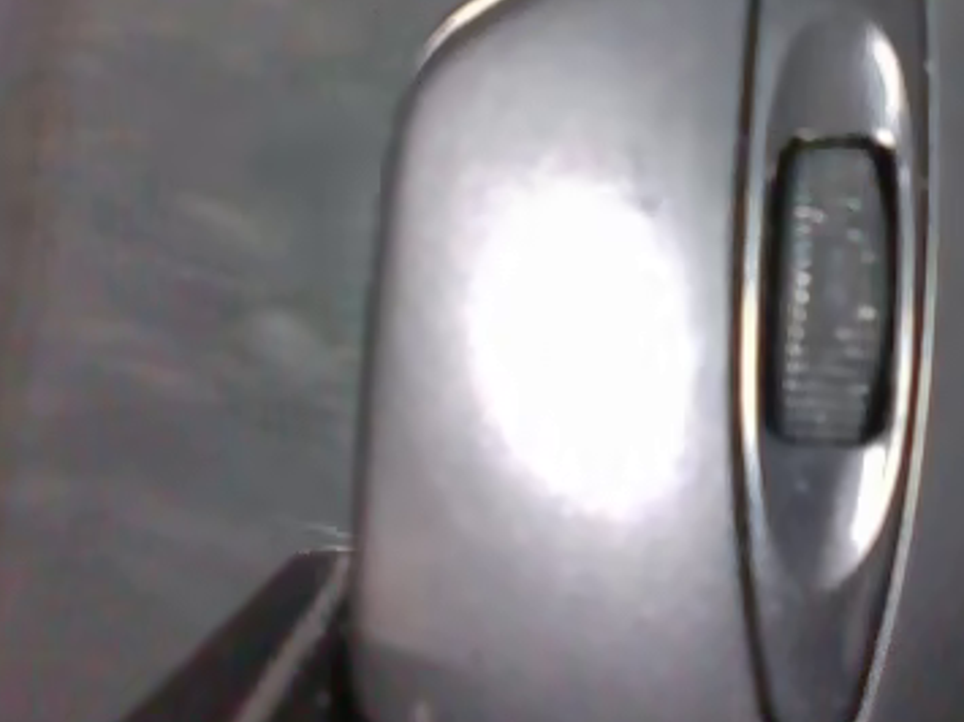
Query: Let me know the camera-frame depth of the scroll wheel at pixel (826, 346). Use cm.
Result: about 10.0 centimetres
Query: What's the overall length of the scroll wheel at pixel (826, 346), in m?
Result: about 0.018 metres
